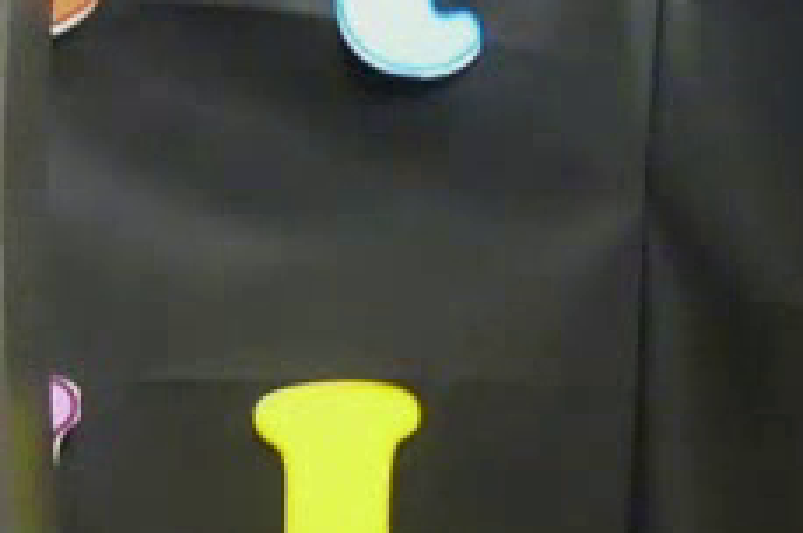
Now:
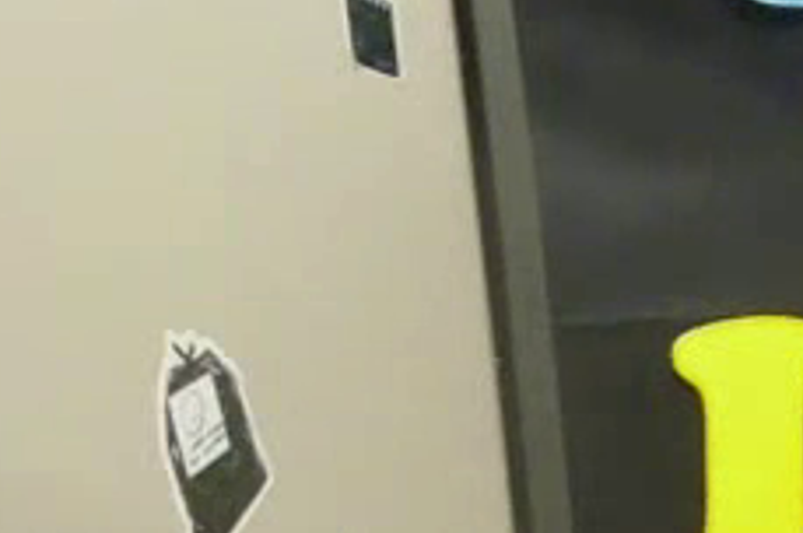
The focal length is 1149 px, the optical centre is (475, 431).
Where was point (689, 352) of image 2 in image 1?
[271, 413]
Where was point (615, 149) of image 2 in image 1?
[208, 208]
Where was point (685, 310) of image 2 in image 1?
[268, 371]
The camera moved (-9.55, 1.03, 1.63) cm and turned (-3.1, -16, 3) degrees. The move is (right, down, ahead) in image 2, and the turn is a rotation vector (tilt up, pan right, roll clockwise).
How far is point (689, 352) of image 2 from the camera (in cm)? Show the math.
Same point in image 1: (271, 413)
Lens distortion: too large to triangulate
Estimated depth ≈ 106.7 cm
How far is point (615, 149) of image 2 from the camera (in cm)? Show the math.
Same point in image 1: (208, 208)
Lens distortion: too large to triangulate
Estimated depth ≈ 103.2 cm
